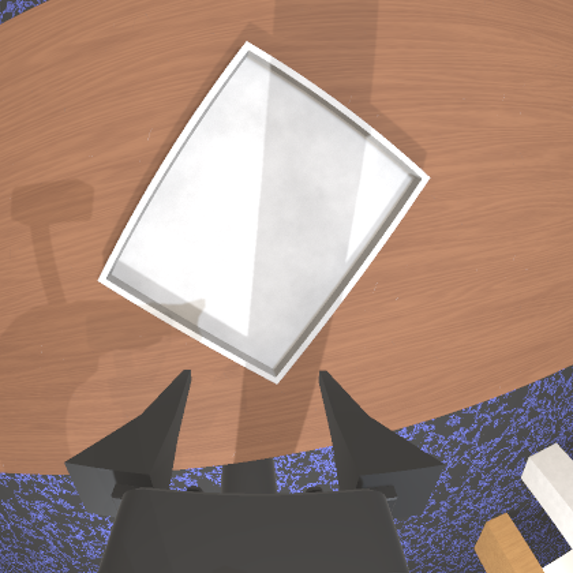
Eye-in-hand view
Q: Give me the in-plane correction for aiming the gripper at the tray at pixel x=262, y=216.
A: 6 millimetres to the right and 48 millimetres up, roughly.
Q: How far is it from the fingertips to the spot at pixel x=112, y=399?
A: 296 millimetres, roughly.
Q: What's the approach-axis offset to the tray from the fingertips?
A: Close to 190 millimetres.
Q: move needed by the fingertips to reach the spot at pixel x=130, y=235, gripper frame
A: The move is 119 millimetres to the left, 34 millimetres up and 177 millimetres forward.
